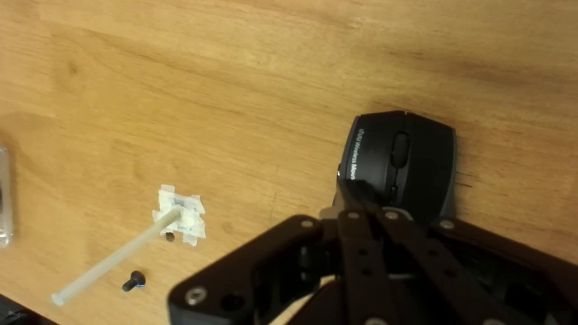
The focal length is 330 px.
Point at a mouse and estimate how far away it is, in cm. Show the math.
Pixel: (422, 158)
Endpoints: (346, 142), (455, 182)
Apparent size = √((455 - 346)² + (182 - 142)²) = 116 px
Actual size ≈ 6.1 cm
Distance = focal length × actual size / apparent size = 330 × 6.1 / 116 = 17.4 cm
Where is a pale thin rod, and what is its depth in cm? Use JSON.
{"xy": [118, 257], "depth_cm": 21.0}
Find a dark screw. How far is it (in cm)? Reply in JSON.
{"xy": [134, 280], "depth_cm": 29.1}
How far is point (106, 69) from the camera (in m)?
0.255
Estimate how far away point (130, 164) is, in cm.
27.0
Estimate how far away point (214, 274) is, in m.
0.093
